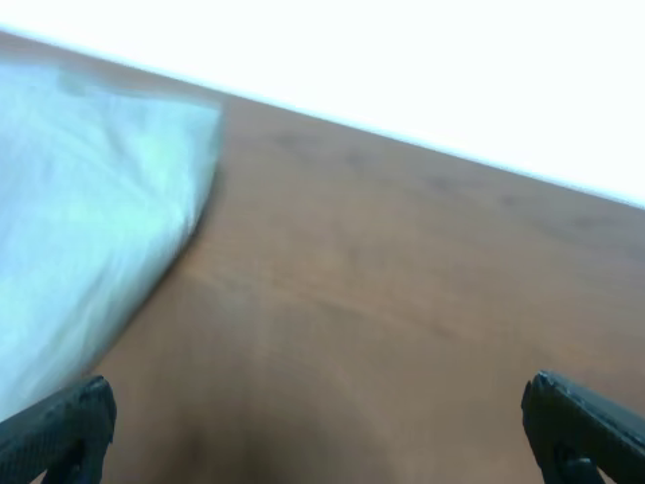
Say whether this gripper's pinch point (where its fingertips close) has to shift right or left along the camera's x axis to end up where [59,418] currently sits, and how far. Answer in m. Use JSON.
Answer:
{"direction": "left", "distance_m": 0.045}

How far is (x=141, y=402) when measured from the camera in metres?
0.240

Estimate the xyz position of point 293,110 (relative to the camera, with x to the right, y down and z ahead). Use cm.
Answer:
(-3.9, -17.6, 58.8)

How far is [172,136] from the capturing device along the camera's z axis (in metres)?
0.309

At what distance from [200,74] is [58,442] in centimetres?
56.9

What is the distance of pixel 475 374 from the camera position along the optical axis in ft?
1.040

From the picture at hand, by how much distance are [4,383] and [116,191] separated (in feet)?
0.425

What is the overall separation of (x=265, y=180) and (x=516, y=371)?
282mm

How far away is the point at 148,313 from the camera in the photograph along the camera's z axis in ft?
0.935

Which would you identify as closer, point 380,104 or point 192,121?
point 192,121

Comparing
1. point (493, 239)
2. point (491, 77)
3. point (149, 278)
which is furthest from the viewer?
point (491, 77)

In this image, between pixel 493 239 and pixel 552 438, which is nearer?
pixel 552 438

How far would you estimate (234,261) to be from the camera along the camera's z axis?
1.125 feet

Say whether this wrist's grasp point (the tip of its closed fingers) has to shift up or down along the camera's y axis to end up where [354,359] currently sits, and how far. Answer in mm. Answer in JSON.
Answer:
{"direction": "down", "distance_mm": 47}

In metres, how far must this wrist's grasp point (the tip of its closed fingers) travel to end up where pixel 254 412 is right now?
0.174

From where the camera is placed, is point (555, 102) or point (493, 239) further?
point (555, 102)

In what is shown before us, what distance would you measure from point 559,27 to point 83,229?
1.787ft

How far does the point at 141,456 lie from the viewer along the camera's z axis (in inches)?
8.63

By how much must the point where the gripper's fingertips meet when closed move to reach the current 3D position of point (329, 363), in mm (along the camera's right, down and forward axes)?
(6, 47, 197)

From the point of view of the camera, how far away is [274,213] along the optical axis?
0.404 m

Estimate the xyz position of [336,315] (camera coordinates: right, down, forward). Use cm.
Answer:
(1.0, 5.5, 32.6)

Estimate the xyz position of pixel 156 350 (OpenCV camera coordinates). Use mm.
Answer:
(-102, 66, 267)

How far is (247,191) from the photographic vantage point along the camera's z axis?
420mm

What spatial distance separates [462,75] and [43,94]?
0.457 meters

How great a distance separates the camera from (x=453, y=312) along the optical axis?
0.362 metres

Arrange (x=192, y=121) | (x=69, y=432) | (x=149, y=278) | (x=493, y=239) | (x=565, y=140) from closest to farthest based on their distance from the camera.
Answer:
(x=69, y=432)
(x=149, y=278)
(x=192, y=121)
(x=493, y=239)
(x=565, y=140)

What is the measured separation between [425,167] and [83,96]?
38.9 centimetres
